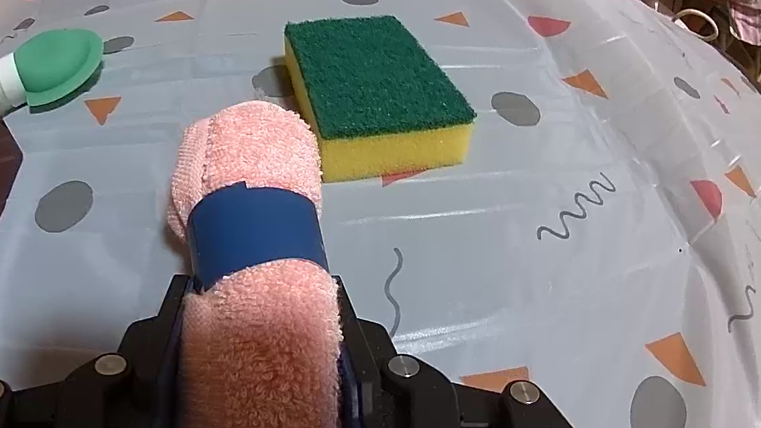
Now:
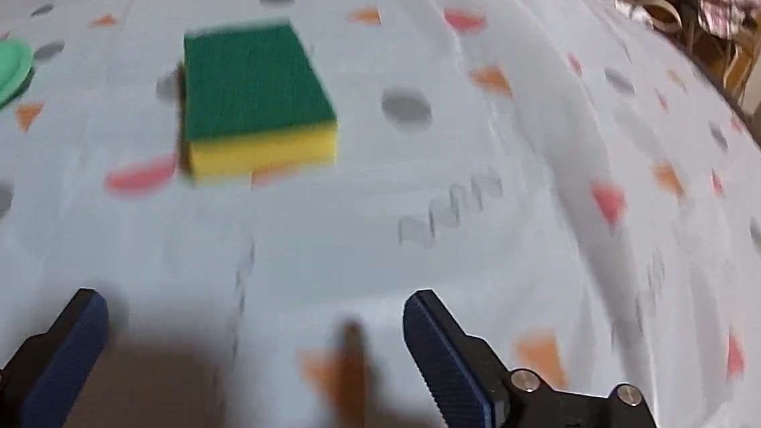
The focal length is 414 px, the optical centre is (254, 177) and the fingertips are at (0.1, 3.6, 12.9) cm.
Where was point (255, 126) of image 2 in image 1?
[393, 122]
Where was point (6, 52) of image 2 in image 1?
[73, 39]
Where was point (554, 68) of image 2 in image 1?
[642, 72]
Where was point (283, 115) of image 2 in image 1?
[421, 111]
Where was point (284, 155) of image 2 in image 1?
[418, 156]
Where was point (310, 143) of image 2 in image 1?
[445, 142]
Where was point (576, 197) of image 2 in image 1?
[680, 194]
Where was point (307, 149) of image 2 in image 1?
[441, 149]
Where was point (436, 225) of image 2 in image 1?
[567, 222]
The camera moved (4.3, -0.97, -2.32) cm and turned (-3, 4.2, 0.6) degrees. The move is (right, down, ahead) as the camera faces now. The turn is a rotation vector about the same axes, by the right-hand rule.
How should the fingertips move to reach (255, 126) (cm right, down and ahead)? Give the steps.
Same point in image 1: (393, 122)
Lens distortion: small
Corrected for the turn = (393, 122) rotated by (3, -4.2, -0.6) degrees = (360, 100)
Parallax in x = 360 − 255 = 105 px
Pixels from centre = 360 − 254 = 106 px
Depth = (focal length × move right − pixels from centre × move ahead) / parallax = (414 × 4.3 − 106 × (-2.32)) / 105 = (1780.2 − (-245.92)) / 105 = 2026.12 / 105 = 19.3 cm
Right of the camera = (x − centre x) × depth / focal length = (255 − 254) × 19.3 / 414 = 0.0 cm
Down from the camera = (y − centre y) × depth / focal length = (126 − 177) × 19.3 / 414 = -2.4 cm
From the fingertips = (right, down, depth) − fingertips = (0.0, -2.4, 19.3) − (0.1, 3.6, 12.9) = (-0.1, -6.0, 6.4) cm
Between the fingers? no
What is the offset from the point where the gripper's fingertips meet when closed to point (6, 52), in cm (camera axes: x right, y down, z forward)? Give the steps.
Same point in image 1: (73, 39)
Lens distortion: too large to triangulate
Depth by eye ≈ 25.2 cm
Right of the camera ≈ -18.1 cm
Down from the camera ≈ -9.1 cm
From the fingertips = (right, down, depth) − fingertips = (-18.1, -9.1, 25.2) − (0.1, 3.6, 12.9) = (-18.2, -12.7, 12.3) cm
Between the fingers? no
